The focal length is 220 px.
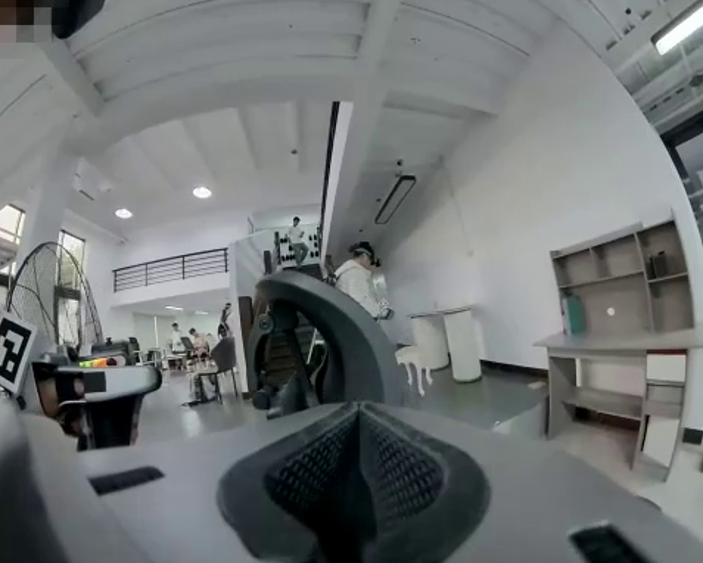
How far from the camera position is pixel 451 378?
2126mm

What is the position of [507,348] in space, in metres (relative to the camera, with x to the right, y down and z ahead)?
(1.516, 0.636, 1.824)

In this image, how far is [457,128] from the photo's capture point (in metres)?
1.937

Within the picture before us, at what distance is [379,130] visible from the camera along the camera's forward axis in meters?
1.958

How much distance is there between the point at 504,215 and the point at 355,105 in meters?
1.538

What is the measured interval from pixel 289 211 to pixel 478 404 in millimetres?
7282

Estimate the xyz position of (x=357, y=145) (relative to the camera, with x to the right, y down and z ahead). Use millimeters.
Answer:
(46, -1222, 1835)

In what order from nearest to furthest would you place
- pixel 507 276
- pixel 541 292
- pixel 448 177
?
pixel 541 292, pixel 507 276, pixel 448 177

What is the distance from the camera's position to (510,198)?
5.332ft

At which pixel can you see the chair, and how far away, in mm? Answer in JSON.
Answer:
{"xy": [224, 355], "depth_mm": 2335}

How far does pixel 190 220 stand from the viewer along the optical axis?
6217 mm

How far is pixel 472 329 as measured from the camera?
6.537 feet

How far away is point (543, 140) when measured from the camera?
3.907 feet

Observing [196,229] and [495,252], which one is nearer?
[495,252]

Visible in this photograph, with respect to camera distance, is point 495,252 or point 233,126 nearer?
point 495,252

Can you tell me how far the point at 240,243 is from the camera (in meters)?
2.956

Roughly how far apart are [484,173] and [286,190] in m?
6.105

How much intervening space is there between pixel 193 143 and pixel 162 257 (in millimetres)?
3453

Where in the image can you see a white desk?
(607, 342)
